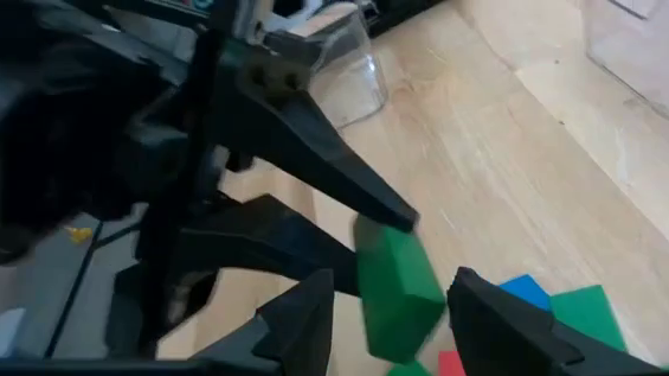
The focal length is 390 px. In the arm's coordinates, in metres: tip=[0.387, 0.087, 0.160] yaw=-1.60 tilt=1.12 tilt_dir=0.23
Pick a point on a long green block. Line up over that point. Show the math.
Long green block: pixel (398, 285)
Going straight down, the gripper lands at: (403, 288)
Gap right in the picture: about -0.002 m
Gap up in the picture: about 0.002 m
Picture right, in the arm's axes = (cos(yaw), sin(yaw)) = (cos(-1.60), sin(-1.60)) = (-0.029, -1.000)
Picture up, in the arm's axes = (-sin(yaw), cos(yaw)) = (1.000, -0.029)
Move = gap right * picture right + gap up * picture up = -0.002 * (-0.029, -1.000) + 0.002 * (1.000, -0.029) = (0.002, 0.002) m
Target = tip + move = (0.387, 0.087) + (0.002, 0.002) = (0.389, 0.089) m
Length of the move = sqrt(0.002^2 + 0.002^2) = 0.003 m
Lined up before moving (within 0.02 m)? 0.003 < 0.02, so yes
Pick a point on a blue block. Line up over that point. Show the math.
Blue block: pixel (521, 286)
Going straight down, the gripper lands at: (403, 288)
Gap right in the picture: about 0.025 m
Gap up in the picture: about 0.073 m
Picture right, in the arm's axes = (cos(yaw), sin(yaw)) = (cos(-1.60), sin(-1.60)) = (-0.029, -1.000)
Picture up, in the arm's axes = (-sin(yaw), cos(yaw)) = (1.000, -0.029)
Move = gap right * picture right + gap up * picture up = 0.025 * (-0.029, -1.000) + 0.073 * (1.000, -0.029) = (0.072, -0.027) m
Target = tip + move = (0.387, 0.087) + (0.072, -0.027) = (0.459, 0.060) m
Length of the move = sqrt(0.072^2 + (-0.027)^2) = 0.077 m
Lined up before moving (within 0.02 m)? 0.077 >= 0.02, so no
